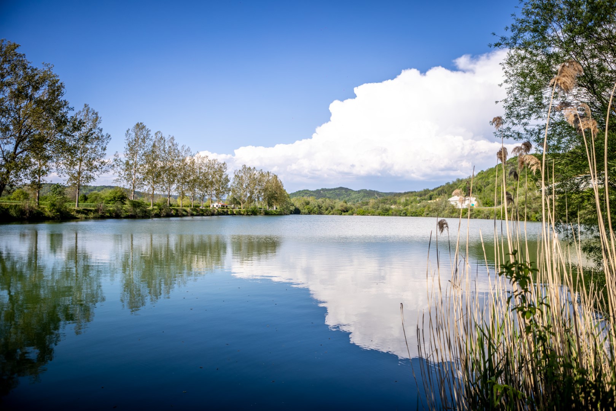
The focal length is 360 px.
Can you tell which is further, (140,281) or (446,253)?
(446,253)

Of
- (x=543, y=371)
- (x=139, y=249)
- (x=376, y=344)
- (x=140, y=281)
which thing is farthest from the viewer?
(x=139, y=249)

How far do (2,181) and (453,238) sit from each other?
3270cm

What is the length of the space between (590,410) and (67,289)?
1006cm

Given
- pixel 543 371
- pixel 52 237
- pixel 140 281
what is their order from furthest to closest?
pixel 52 237 > pixel 140 281 > pixel 543 371

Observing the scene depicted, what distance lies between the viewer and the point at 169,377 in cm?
463

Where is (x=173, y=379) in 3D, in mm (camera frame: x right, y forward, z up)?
(-1724, 4586, -2229)

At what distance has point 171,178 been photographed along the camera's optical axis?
191 ft

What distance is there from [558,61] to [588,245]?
6.15m

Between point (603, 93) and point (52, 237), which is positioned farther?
point (52, 237)

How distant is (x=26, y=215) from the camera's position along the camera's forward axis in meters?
31.7

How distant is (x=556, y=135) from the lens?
1209cm

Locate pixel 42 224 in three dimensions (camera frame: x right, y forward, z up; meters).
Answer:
(-21.45, 28.86, -1.55)

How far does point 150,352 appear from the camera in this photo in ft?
17.6

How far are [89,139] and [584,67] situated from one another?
40415 millimetres

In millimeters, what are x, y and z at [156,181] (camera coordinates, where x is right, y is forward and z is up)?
(-23567, 55750, 3769)

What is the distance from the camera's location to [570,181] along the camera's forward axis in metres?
11.6

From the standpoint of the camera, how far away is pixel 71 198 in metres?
49.3

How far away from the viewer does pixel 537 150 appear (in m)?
12.5

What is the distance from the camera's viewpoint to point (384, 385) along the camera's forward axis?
4.68 m

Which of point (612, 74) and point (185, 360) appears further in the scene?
point (612, 74)

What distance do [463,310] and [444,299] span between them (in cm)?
131

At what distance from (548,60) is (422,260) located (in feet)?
28.5
